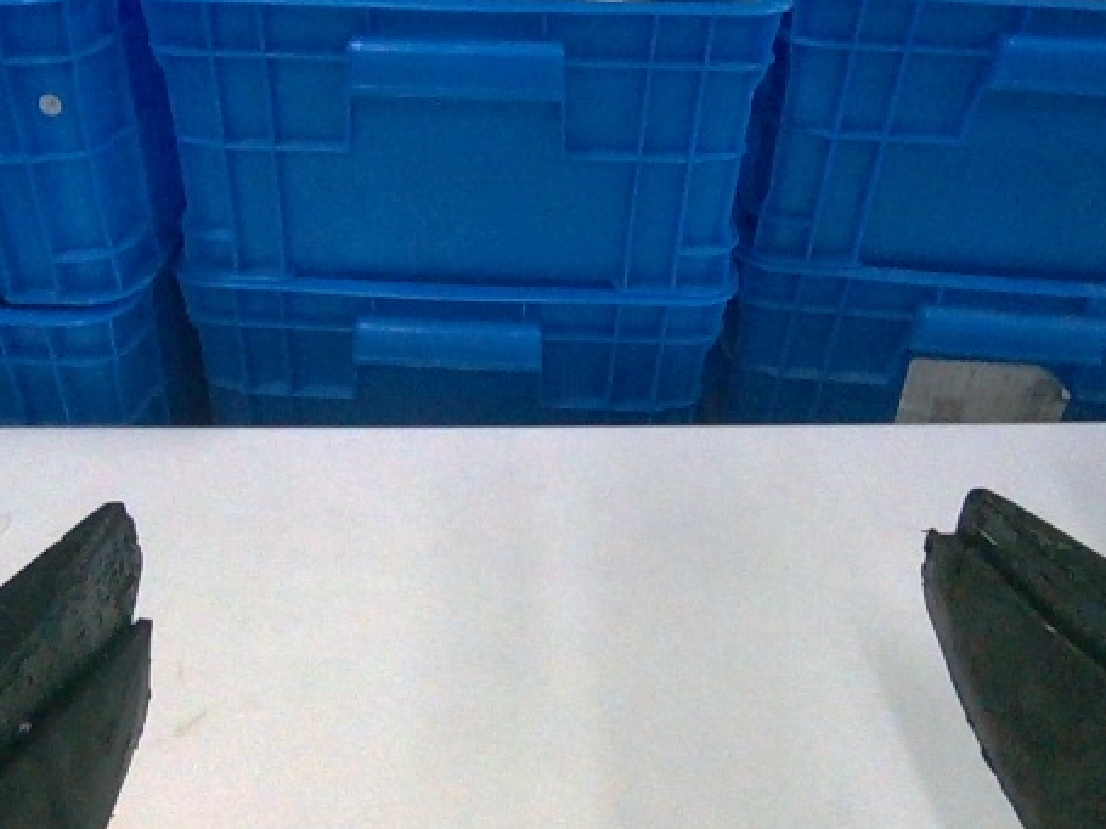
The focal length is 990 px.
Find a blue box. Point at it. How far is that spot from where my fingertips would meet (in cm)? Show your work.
Where the fingertips would meet: pixel (547, 518), depth ≈ 10.0 cm
Blue box: pixel (518, 134), depth ≈ 48.6 cm
Ahead = object depth − fingertip depth = 48.6 − 10.0 = 38.6 cm
Right of the fingertips ≈ 1.9 cm
Down from the fingertips ≈ -10.2 cm
Total distance = √(ahead² + right² + down²) = √(38.6² + 1.9² + (-10.2)²) = 40.0 cm
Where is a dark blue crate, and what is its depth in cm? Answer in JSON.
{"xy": [956, 134], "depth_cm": 51.3}
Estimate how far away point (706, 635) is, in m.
0.40
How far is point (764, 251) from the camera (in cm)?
56.2
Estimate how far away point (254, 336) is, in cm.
55.7
